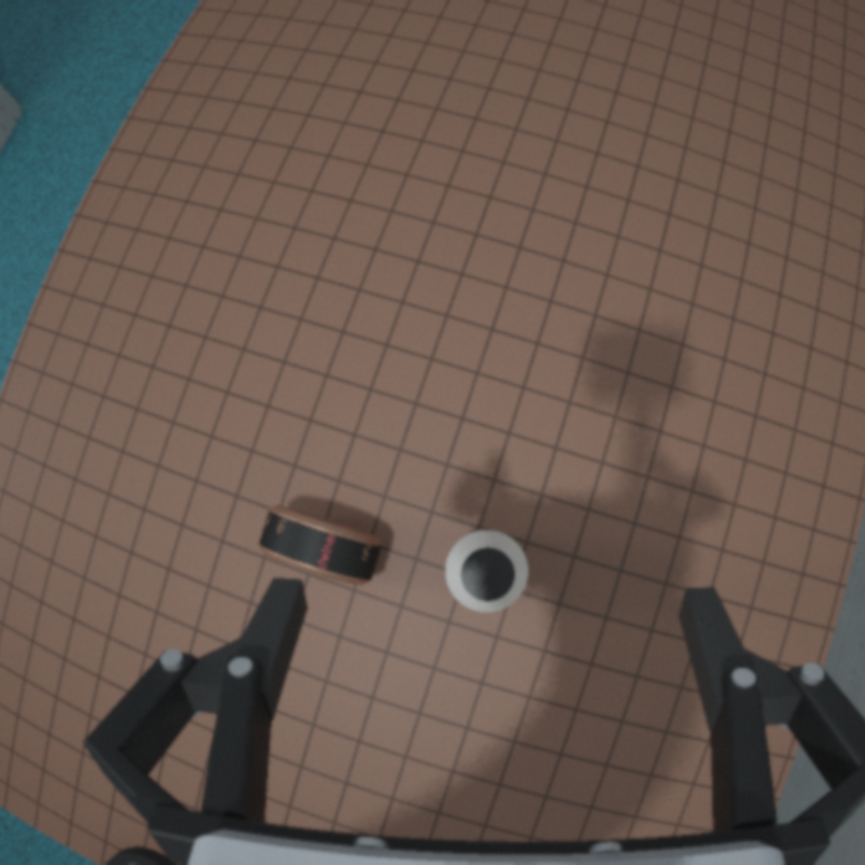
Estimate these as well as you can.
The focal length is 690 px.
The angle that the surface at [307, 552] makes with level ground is 3 deg.
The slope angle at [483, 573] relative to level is 0 deg.
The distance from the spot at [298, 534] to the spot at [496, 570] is 14.4 cm.
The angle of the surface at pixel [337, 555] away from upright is 59 deg.
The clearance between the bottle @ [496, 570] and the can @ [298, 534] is 4.9 cm.
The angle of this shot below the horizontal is 80 deg.
